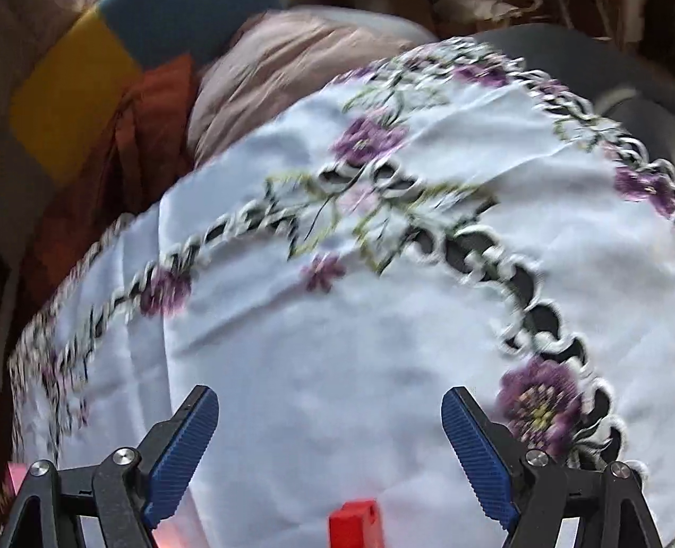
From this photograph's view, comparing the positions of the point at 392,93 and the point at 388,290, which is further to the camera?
the point at 392,93

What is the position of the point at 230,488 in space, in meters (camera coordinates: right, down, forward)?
(-0.062, 0.124, 0.152)

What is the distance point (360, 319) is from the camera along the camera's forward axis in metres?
0.182

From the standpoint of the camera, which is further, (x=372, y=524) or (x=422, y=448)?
(x=422, y=448)

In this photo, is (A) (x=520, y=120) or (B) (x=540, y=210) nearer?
(B) (x=540, y=210)

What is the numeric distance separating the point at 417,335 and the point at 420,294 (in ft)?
0.078

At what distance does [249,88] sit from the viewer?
1.333ft

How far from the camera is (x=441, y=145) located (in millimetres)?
226

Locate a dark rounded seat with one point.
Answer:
(660, 130)

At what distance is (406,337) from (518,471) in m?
0.108

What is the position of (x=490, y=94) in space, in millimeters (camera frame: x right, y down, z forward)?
(138, -165, 240)

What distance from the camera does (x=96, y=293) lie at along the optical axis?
293 mm

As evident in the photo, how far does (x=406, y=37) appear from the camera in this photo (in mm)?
384

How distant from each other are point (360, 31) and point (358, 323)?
1.450 ft

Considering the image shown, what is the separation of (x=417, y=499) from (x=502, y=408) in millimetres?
59

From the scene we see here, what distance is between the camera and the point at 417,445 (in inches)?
5.40

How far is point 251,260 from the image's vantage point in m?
0.232

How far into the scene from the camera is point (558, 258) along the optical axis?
15.6 centimetres
